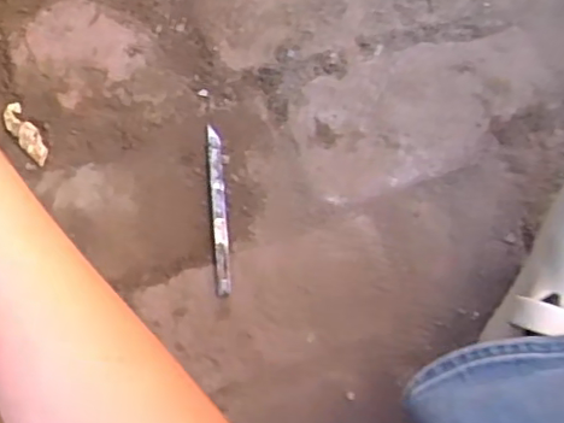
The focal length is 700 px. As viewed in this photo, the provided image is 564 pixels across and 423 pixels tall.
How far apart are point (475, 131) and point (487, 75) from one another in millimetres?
49

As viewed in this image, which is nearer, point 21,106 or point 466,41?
point 21,106

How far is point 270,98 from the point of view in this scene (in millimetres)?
590

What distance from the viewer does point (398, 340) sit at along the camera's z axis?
63.2cm

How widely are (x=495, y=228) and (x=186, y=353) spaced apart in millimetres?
295

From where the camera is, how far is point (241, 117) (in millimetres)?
589

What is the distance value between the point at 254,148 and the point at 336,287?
138 mm

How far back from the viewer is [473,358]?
1.695 feet

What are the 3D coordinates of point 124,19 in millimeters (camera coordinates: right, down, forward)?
(-129, -157, 568)

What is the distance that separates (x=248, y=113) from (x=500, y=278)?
0.883 ft

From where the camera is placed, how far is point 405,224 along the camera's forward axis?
62.4cm

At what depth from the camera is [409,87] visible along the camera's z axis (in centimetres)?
60.7

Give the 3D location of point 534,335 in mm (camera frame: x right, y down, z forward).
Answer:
(189, 94, 548)

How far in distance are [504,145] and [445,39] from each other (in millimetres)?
109

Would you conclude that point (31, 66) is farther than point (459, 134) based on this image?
No

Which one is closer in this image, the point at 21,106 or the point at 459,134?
the point at 21,106

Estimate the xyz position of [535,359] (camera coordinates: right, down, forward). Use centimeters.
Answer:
(17.8, 10.5, 51.3)

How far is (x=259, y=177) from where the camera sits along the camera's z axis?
0.59 m

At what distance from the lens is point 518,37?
0.62 m

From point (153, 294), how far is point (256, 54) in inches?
8.60

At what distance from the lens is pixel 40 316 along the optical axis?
0.862ft
